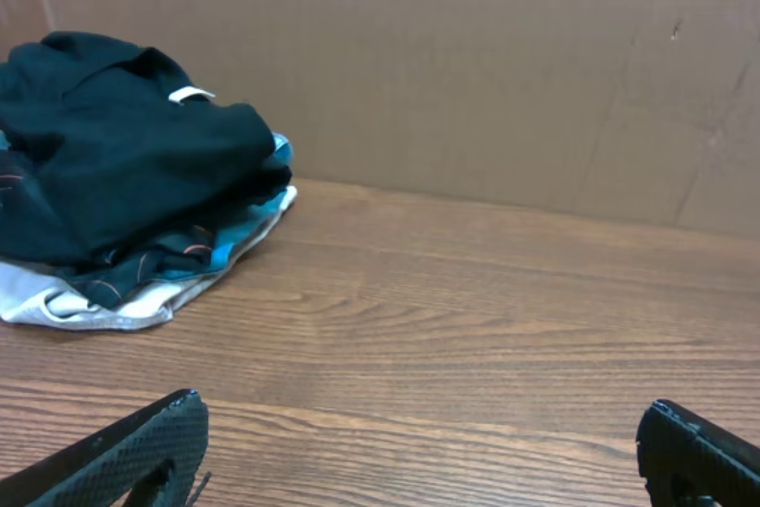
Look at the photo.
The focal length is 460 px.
What's the sideways correction so the jaws line up with the cloth located at x=125, y=164 in cm? No need to be exact.
Answer:
20 cm left
What's the along-axis gap between the gripper tips and the cloth located at x=125, y=164 in cm? No need to be exact.
Answer:
23 cm
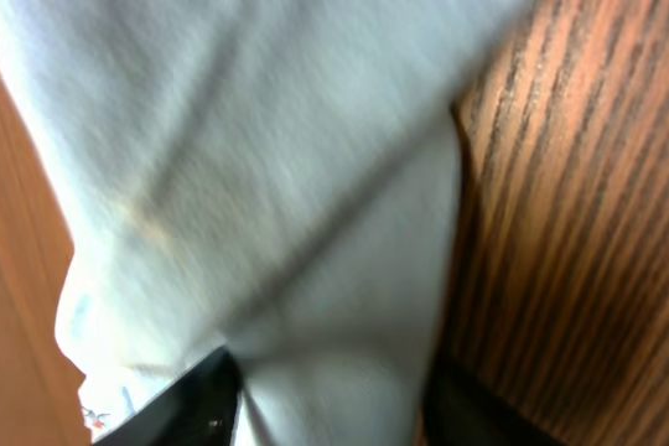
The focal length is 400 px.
What's the sideways correction so the jaws line up with the cloth located at x=239, y=125 in cm? No need to be exact.
Answer:
2 cm left
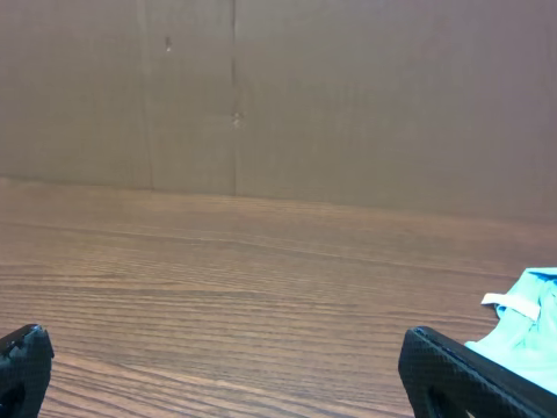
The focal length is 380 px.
What's the sideways correction so the jaws line up with the cloth located at x=547, y=348 in cm? No need to be exact.
Answer:
28 cm right
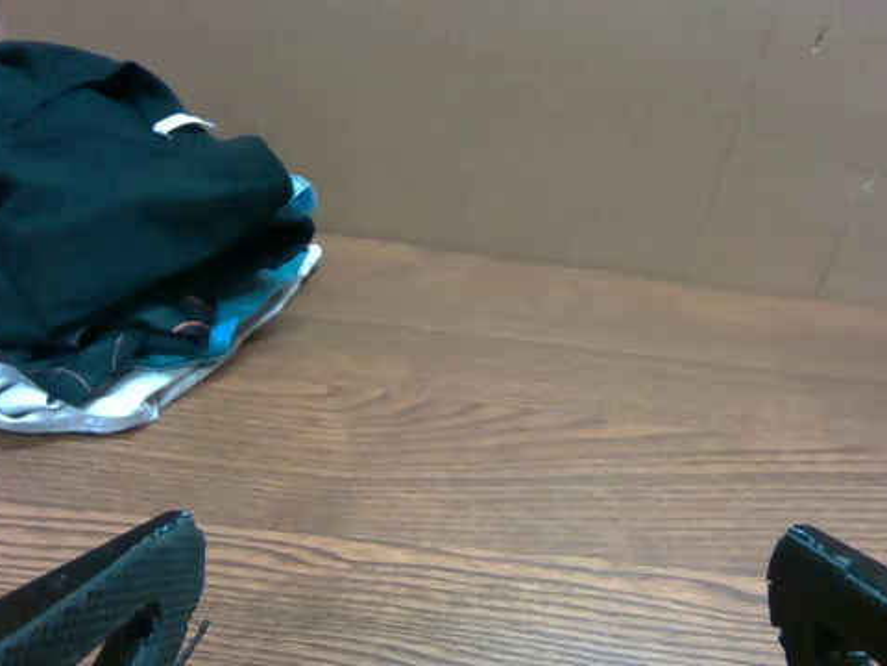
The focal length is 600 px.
What's the sideways correction so the jaws line up with the cloth located at x=102, y=219 in cm? No need to be exact.
Answer:
20 cm left
